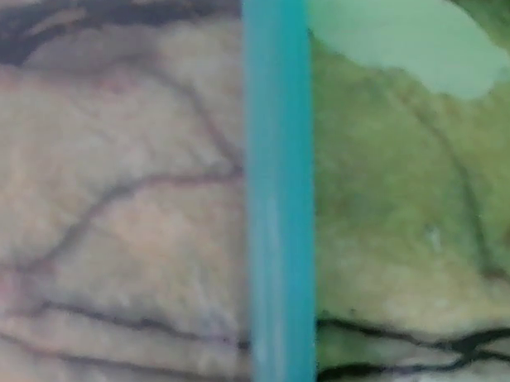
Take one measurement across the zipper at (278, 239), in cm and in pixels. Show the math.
Physical span: about 1.2 cm
Endpoints: (247, 240), (313, 238)
Span in the image = sqrt((313 - 247)^2 + (240 - 238)^2) = 66 px
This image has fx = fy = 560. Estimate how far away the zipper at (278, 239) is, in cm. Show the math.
Depth = focal length * physical span / span in the image = 560 * 1.2 / 66 = 10.2 cm
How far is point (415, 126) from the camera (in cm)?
9.8
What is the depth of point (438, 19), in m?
0.097
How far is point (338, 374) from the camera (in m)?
0.100
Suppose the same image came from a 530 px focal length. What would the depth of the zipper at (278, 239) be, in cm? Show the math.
Depth = focal length * physical span / span in the image = 530 * 1.2 / 66 = 9.6 cm
